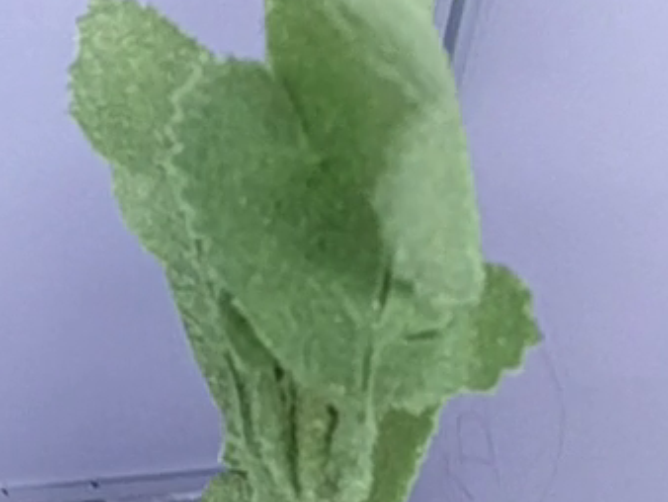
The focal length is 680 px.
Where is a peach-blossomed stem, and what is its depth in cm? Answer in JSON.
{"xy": [319, 336], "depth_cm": 7.5}
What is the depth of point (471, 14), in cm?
38.8
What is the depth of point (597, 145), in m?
0.305
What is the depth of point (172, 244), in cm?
8.1
